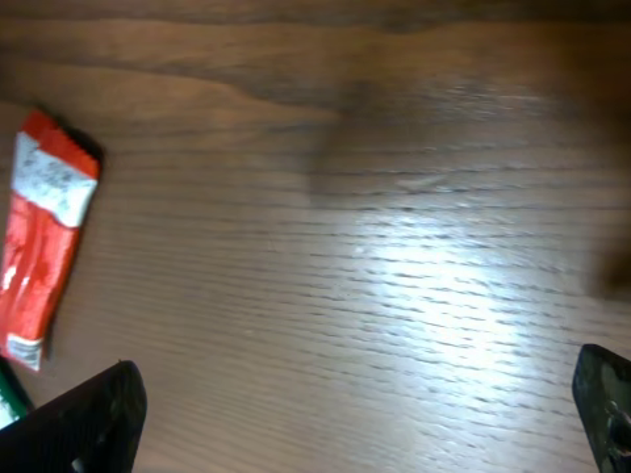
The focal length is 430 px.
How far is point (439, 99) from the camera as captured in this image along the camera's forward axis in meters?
0.101

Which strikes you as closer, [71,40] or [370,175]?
[370,175]

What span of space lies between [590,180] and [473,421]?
0.085 m

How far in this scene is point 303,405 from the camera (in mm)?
169

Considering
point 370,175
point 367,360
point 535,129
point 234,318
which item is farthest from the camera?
point 234,318

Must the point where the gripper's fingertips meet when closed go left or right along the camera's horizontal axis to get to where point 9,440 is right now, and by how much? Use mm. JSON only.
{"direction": "left", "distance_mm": 52}

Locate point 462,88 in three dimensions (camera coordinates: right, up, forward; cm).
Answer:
(3.5, 3.5, 9.7)

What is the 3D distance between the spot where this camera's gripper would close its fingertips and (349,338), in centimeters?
5.0

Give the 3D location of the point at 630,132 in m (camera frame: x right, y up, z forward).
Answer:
(0.067, 0.022, 0.085)

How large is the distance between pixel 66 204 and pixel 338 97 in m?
0.122

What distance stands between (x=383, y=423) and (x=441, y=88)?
11.7 cm

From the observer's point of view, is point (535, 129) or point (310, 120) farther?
point (310, 120)

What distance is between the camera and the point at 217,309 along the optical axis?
16.8 cm

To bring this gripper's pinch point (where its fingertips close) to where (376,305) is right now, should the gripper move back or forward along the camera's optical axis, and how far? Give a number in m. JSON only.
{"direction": "forward", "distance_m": 0.039}

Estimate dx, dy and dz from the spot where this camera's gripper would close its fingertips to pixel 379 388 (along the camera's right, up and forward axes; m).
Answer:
(0.015, -0.019, 0.053)

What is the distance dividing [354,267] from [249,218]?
0.038m

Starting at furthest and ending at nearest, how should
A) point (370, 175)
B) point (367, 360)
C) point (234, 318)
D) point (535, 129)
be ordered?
point (234, 318), point (367, 360), point (370, 175), point (535, 129)

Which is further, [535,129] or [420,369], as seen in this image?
[420,369]

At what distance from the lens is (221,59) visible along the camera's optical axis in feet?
0.403

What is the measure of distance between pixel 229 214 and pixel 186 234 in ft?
0.076

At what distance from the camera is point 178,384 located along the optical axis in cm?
20.2

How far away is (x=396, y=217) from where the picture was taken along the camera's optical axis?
11.8cm

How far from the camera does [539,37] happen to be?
0.283 feet

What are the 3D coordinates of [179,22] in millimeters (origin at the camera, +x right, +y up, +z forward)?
(-39, 61, 124)

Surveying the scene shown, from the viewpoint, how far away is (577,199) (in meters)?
0.095

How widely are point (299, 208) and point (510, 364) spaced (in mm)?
78

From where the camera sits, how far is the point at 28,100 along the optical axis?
166mm
